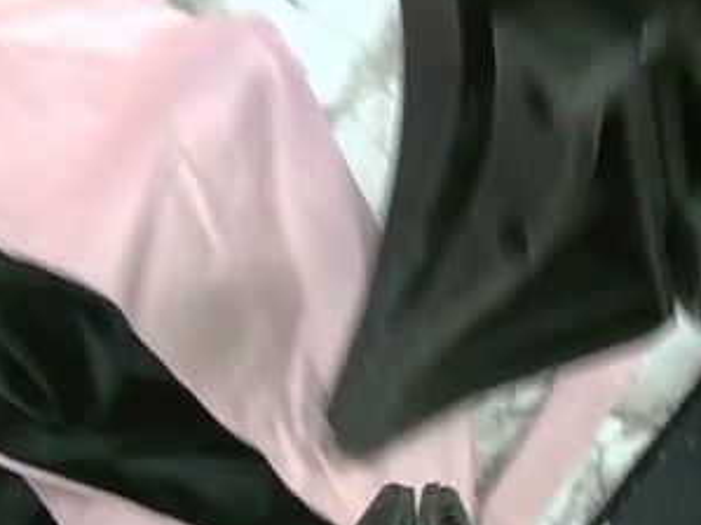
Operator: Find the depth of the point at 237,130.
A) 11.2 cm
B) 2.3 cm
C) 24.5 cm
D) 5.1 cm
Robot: C) 24.5 cm
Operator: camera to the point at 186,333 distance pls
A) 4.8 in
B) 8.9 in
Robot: B) 8.9 in
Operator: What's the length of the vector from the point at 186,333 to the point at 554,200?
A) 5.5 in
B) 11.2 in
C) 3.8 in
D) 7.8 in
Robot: C) 3.8 in
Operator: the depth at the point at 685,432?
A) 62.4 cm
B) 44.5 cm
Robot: B) 44.5 cm
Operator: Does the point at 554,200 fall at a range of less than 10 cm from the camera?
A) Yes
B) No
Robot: B) No
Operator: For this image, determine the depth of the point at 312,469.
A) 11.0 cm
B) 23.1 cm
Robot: B) 23.1 cm
